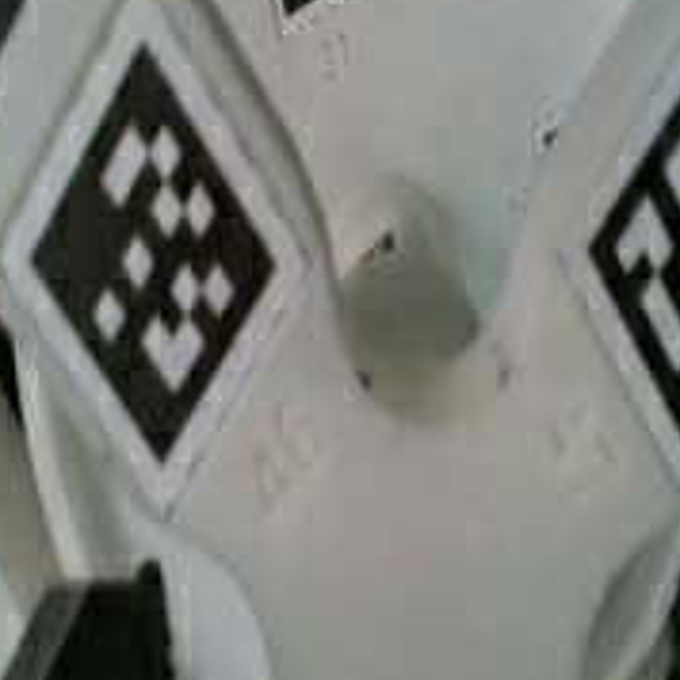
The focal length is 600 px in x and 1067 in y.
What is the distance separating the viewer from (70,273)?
0.071m

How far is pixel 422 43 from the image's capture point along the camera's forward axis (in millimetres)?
168

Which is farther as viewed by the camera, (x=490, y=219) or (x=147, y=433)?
(x=490, y=219)

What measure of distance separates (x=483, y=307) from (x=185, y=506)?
124mm

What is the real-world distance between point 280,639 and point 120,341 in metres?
0.028

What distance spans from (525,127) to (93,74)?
133 millimetres

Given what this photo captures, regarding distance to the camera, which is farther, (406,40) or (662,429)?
(406,40)

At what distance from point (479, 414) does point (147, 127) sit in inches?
1.68

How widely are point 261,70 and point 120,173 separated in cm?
10.6

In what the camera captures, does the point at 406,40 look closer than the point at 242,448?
No

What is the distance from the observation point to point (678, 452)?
0.073 m

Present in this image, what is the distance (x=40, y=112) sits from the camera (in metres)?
0.068

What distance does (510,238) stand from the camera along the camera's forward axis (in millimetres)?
177

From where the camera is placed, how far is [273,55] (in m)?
0.169

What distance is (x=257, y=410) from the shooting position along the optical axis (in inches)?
2.87

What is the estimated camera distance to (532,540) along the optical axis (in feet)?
0.246

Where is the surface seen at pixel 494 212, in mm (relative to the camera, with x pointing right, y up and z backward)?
(46, 21, -176)

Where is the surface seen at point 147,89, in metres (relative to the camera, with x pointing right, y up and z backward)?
(-0.021, 0.015, -0.067)

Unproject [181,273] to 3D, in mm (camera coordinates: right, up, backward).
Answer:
(-18, 4, -70)

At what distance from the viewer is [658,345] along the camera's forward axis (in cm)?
7.1

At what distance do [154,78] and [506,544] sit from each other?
0.052m
